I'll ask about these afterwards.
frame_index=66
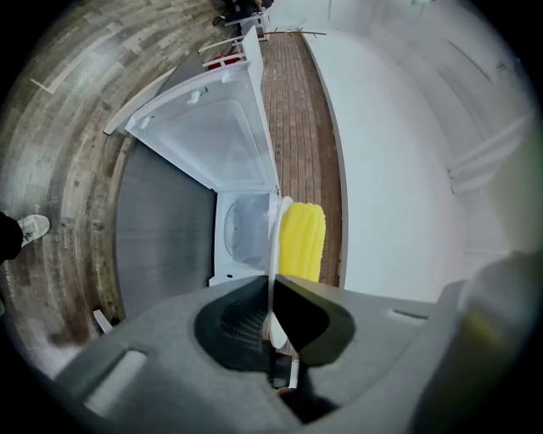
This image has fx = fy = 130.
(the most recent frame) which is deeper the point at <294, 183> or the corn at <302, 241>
The point at <294, 183>.
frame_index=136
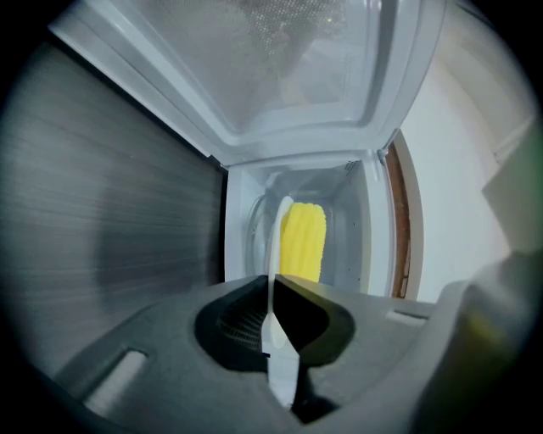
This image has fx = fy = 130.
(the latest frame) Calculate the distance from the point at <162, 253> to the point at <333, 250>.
39.4 cm.
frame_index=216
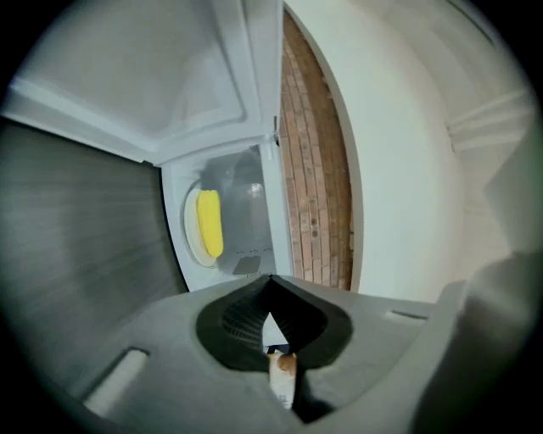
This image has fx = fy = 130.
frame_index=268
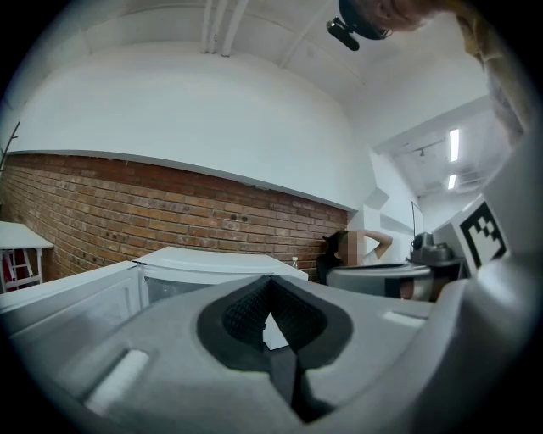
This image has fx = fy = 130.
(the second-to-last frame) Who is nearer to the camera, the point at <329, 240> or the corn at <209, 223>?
The corn at <209, 223>.
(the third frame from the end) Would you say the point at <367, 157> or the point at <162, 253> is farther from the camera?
The point at <367, 157>.
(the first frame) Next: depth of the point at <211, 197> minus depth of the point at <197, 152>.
22.5 cm.
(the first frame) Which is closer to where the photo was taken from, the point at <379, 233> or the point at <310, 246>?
The point at <310, 246>.
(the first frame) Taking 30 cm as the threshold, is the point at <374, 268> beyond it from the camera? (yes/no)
Yes.
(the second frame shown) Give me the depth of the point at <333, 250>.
35.6 cm.
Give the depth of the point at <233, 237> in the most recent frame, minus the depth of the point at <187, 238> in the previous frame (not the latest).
51.7 cm.
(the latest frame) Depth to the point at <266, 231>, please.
83.8 cm.
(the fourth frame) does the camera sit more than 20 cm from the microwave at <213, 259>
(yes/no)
Yes.
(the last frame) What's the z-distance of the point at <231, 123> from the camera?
68.1 cm.
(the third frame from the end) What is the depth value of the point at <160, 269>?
10.5 cm.
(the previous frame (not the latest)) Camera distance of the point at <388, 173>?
52.1 cm.
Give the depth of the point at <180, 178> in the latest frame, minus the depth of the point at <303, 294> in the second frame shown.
57.4 cm.
